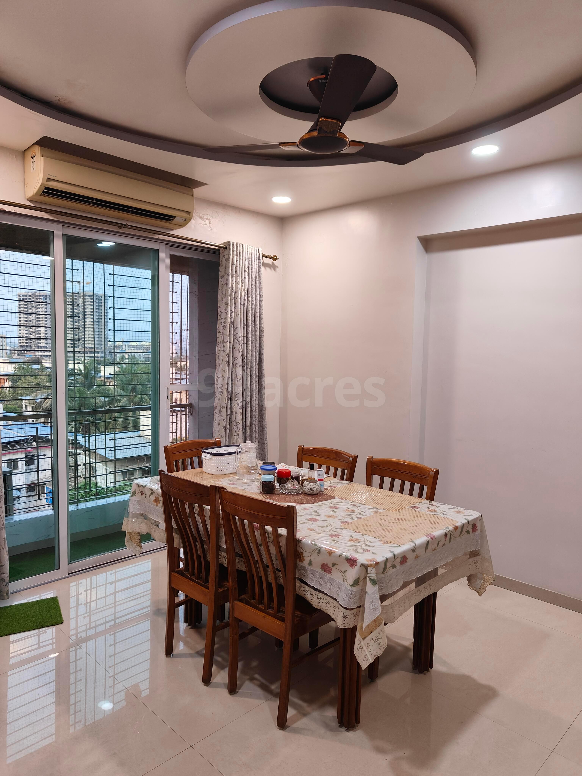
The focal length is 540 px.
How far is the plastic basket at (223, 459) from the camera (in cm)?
334.6
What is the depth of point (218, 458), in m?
3.284
